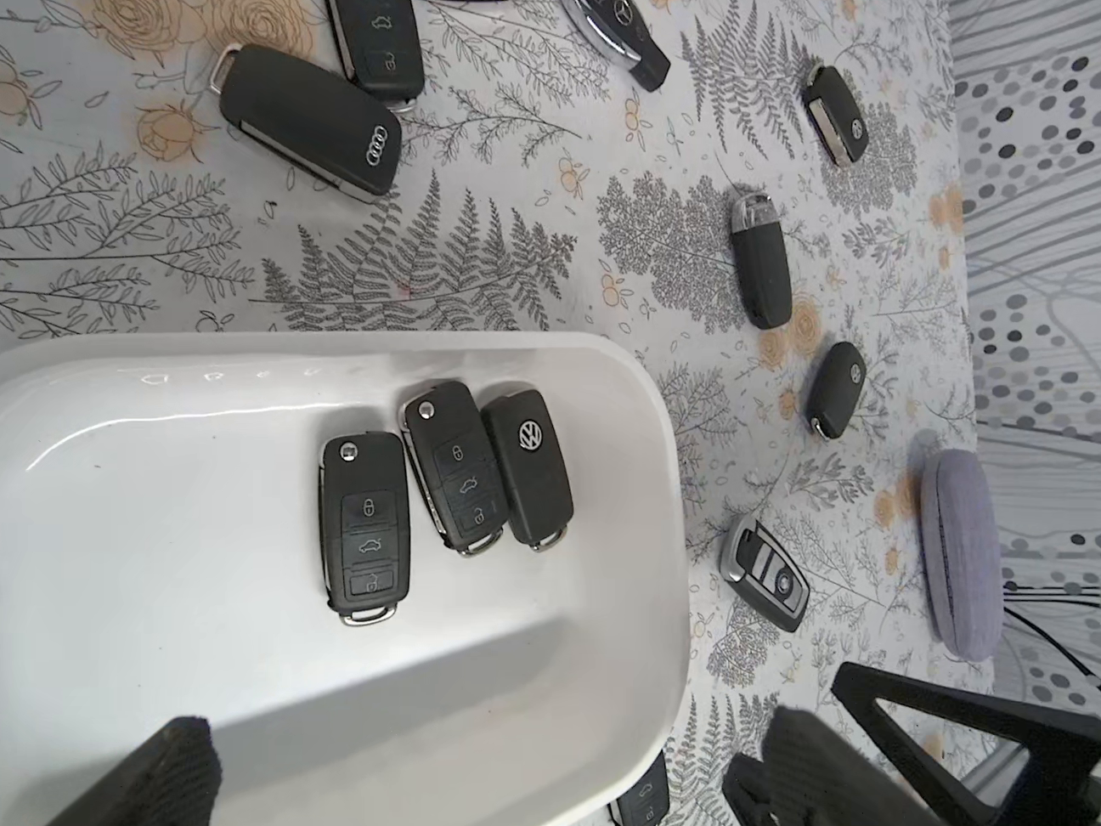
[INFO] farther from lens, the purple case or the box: The purple case.
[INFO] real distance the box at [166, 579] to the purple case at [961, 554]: 556 millimeters.
